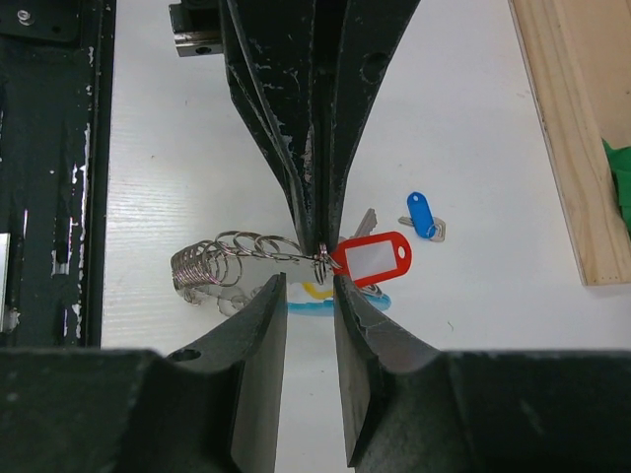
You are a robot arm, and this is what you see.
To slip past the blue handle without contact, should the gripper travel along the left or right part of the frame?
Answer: Left.
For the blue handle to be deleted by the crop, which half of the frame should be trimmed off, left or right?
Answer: Right.
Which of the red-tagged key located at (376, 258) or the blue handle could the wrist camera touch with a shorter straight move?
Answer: The red-tagged key.
